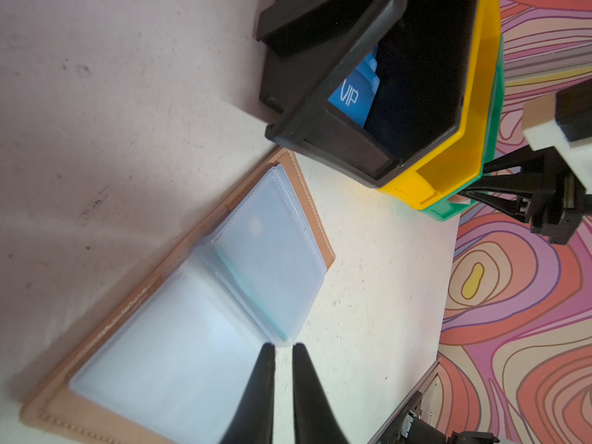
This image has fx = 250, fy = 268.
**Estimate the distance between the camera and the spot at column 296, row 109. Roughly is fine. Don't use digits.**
One hundred five millimetres.

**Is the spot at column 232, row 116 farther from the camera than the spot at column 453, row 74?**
No.

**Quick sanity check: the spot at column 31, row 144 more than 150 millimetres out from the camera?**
No.

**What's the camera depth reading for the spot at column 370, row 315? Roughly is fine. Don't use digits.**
Three hundred three millimetres.

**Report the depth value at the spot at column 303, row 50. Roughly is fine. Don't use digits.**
One hundred twelve millimetres.

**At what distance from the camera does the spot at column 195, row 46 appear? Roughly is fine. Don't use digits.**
One hundred nine millimetres.

